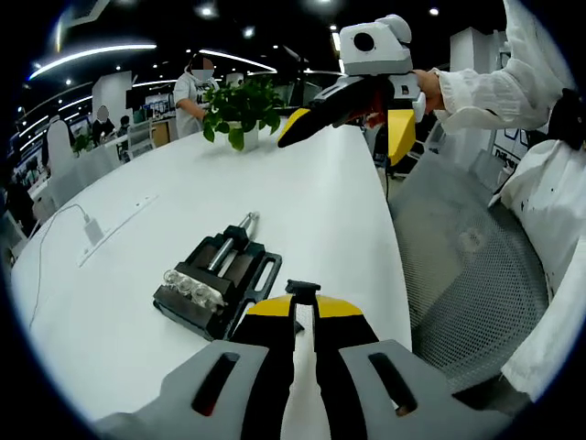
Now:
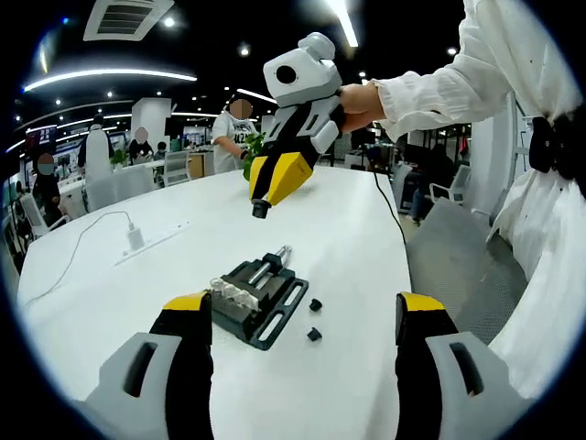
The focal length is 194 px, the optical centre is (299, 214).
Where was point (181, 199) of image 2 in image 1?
[141, 173]
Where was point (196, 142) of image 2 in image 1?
[160, 110]
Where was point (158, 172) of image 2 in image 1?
[123, 148]
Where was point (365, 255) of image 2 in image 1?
[344, 216]
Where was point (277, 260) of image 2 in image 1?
[242, 233]
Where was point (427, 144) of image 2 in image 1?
hidden
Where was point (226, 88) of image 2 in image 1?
[188, 50]
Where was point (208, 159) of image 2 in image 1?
[172, 125]
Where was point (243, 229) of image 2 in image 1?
[206, 193]
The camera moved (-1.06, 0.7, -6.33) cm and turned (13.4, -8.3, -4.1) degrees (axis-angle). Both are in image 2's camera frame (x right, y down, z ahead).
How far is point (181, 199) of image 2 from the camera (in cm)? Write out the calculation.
Same point in image 1: (141, 173)
Lens distortion: too large to triangulate
Depth by eye ≈ 75.2 cm
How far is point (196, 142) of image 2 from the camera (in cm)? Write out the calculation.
Same point in image 1: (160, 110)
Lens distortion: too large to triangulate
Depth by eye ≈ 532.7 cm
